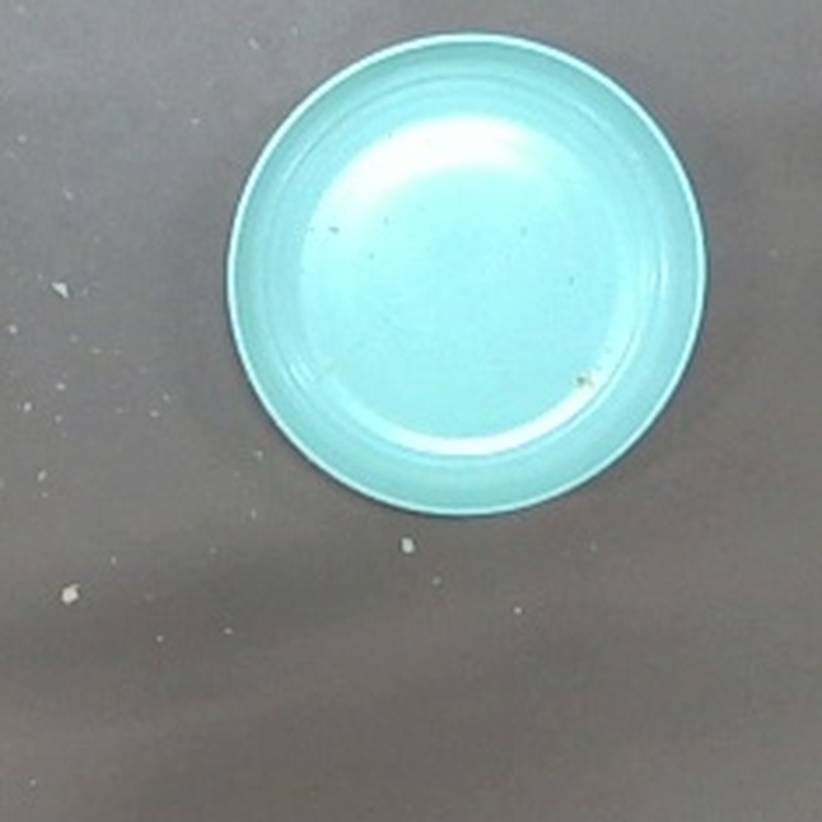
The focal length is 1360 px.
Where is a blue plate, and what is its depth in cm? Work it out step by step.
Position in the image: (470, 250)
Endpoints: (297, 444), (636, 105)
Apparent size = √((636 − 297)² + (444 − 105)²) = 479 px
Actual size ≈ 20.0 cm
Distance from the camera = focal length × actual size ÷ apparent size = 1360 × 20.0 ÷ 479 = 56.8 cm
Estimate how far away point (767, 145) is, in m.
0.583
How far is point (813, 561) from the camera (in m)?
0.614
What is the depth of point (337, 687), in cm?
61.8
